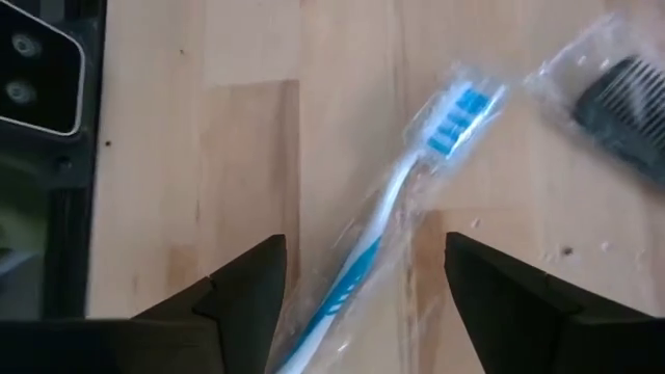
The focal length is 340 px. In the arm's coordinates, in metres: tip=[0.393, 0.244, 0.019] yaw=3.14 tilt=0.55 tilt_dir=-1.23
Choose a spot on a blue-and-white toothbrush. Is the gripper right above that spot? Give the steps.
Blue-and-white toothbrush: at (360, 258)
Going straight down, the gripper lands at: (376, 243)
Gap right in the image ≈ -0.006 m
Gap up in the image ≈ -0.006 m
Image right, in the arm's axes = (cos(yaw), sin(yaw)) = (cos(3.14), sin(3.14)) = (-1.000, 0.002)
Image up, in the arm's axes = (-sin(yaw), cos(yaw)) = (-0.002, -1.000)
Move = gap right * image right + gap up * image up = -0.006 * (-1.000, 0.002) + (-0.006) * (-0.002, -1.000) = (0.006, 0.006) m
Goal = tip + move = (0.393, 0.244) + (0.006, 0.006) = (0.399, 0.250) m
Length of the move = sqrt(0.006^2 + 0.006^2) = 0.008 m
Lined up (within 0.02 m)? 0.008 < 0.02, so yes
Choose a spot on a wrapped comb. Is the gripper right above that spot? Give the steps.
Wrapped comb: at (623, 109)
Going straight down, the gripper lands at: (376, 243)
Gap right in the image ≈ 0.089 m
Gap up in the image ≈ 0.047 m
Image right, in the arm's axes = (cos(yaw), sin(yaw)) = (cos(3.14), sin(3.14)) = (-1.000, 0.002)
Image up, in the arm's axes = (-sin(yaw), cos(yaw)) = (-0.002, -1.000)
Move = gap right * image right + gap up * image up = 0.089 * (-1.000, 0.002) + 0.047 * (-0.002, -1.000) = (-0.089, -0.047) m
Goal = tip + move = (0.393, 0.244) + (-0.089, -0.047) = (0.304, 0.197) m
Length of the move = sqrt((-0.089)^2 + (-0.047)^2) = 0.101 m
Lined up (within 0.02 m)? 0.101 >= 0.02, so no
